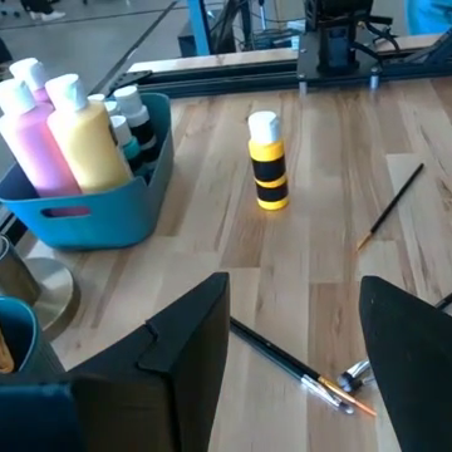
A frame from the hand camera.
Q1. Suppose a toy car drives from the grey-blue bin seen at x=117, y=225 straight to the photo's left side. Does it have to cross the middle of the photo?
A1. no

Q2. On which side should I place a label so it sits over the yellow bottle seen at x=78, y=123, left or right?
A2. left

